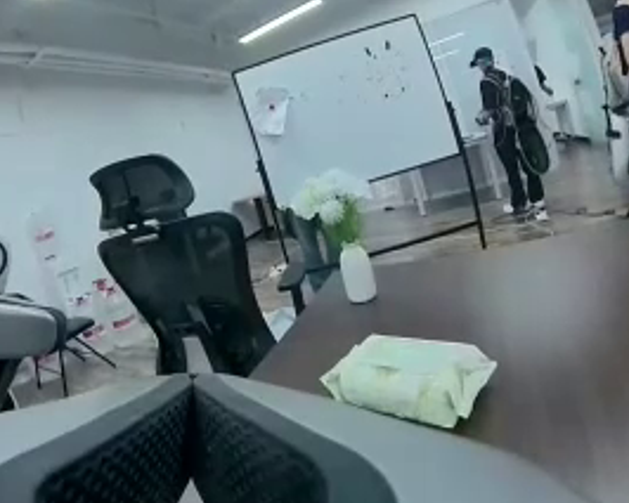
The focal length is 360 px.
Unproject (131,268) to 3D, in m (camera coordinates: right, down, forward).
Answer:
(-0.582, 0.066, 1.047)

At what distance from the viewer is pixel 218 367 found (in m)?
1.113

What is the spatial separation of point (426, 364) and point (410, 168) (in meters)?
1.991

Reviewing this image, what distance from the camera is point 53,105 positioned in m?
2.826

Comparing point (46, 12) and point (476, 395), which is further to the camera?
point (46, 12)

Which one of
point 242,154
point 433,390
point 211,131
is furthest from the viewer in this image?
point 242,154

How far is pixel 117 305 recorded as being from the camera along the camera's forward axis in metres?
2.688

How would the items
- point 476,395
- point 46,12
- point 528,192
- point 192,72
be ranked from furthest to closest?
point 192,72, point 528,192, point 46,12, point 476,395

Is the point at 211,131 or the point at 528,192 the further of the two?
the point at 211,131

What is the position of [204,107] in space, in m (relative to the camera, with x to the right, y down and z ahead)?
(-1.638, -2.262, 5.073)

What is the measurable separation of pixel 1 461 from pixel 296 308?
4.322ft

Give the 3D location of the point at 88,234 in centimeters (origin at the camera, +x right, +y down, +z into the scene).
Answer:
(-225.7, -12.3, 311.2)

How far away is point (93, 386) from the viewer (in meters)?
2.115

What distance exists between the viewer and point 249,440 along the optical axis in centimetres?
8.8

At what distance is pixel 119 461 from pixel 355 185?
65.2 centimetres

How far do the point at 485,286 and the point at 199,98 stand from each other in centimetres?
536.3

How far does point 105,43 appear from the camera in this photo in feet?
10.305

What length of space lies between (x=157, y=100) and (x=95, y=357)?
11.411 feet

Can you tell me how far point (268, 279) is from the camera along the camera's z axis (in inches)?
146.71

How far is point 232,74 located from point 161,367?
176.8 cm

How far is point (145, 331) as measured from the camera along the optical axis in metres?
2.885

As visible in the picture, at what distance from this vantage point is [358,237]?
76.9cm

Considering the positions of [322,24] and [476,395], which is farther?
[322,24]
